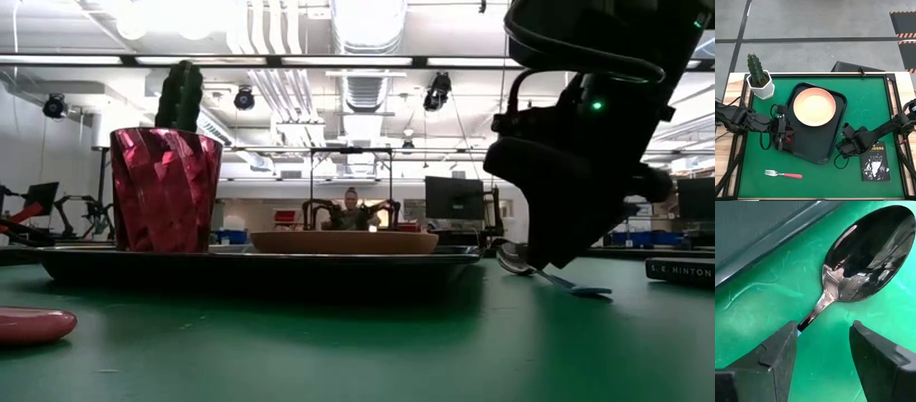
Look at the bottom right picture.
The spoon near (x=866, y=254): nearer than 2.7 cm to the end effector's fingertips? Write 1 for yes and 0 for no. 0
